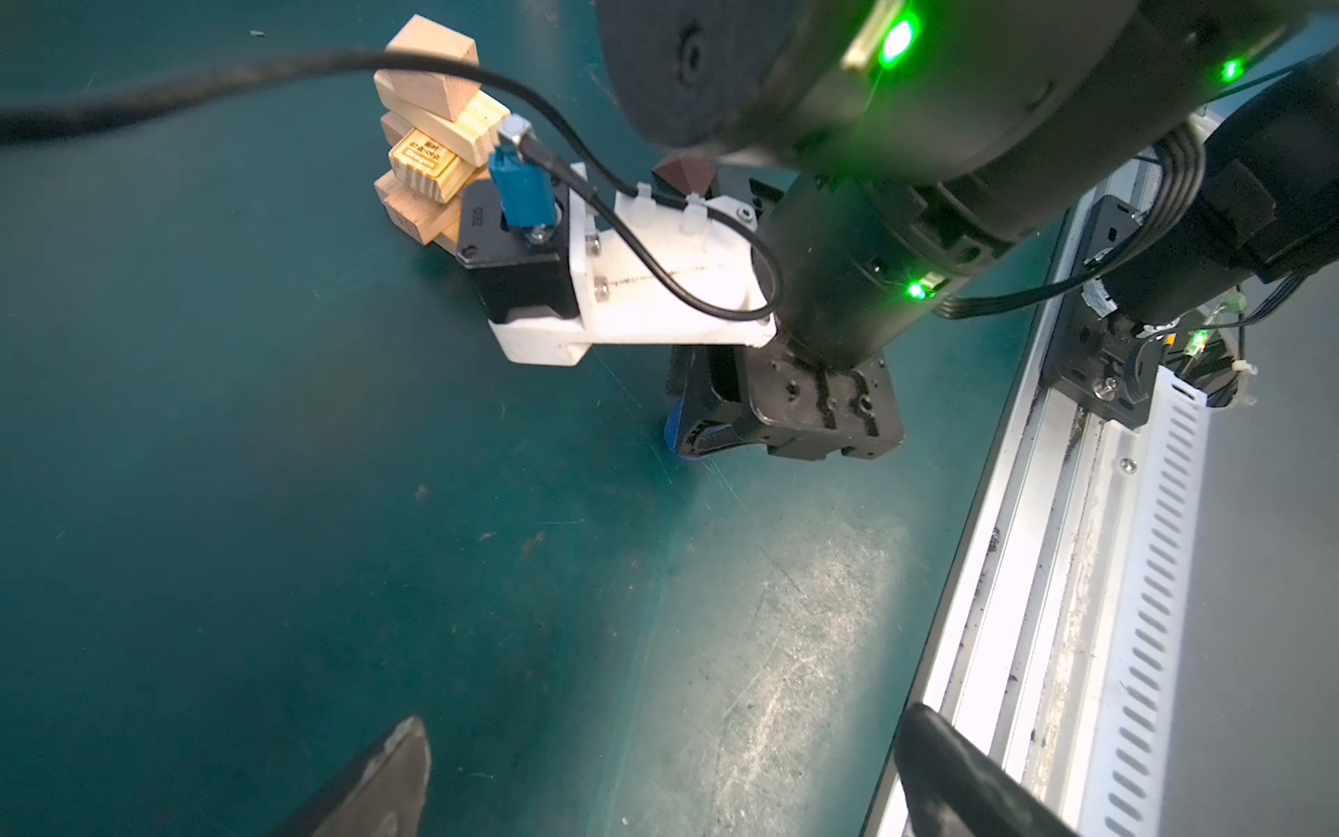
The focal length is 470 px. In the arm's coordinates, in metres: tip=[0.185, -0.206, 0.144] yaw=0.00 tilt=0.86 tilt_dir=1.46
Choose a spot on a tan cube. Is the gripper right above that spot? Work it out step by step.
Tan cube: pixel (443, 94)
Where the gripper would land: (616, 700)
Offset right in the image ≈ -0.089 m
Offset up in the image ≈ 0.235 m
Image right, in the arm's axes = (cos(yaw), sin(yaw)) = (cos(0.00), sin(0.00)) = (1.000, 0.000)
Image up, in the arm's axes = (-sin(yaw), cos(yaw)) = (0.000, 1.000)
Move = offset right × image right + offset up × image up = -0.089 × (1.000, 0.000) + 0.235 × (0.000, 1.000) = (-0.089, 0.235) m
New position = tip + move = (0.185, -0.206) + (-0.089, 0.235) = (0.096, 0.029) m
Distance to move = √((-0.089)² + 0.235²) = 0.251 m
Lined up (within 0.02 m)? 0.251 ≥ 0.02, so no
